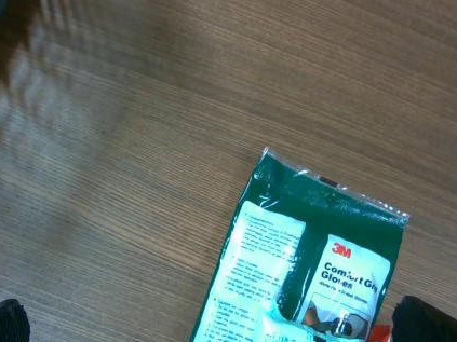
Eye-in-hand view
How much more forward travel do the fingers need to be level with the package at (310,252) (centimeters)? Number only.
15.2
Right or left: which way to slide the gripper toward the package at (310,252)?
right
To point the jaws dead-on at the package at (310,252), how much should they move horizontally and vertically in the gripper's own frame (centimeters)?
7.6 to the right, 8.6 down
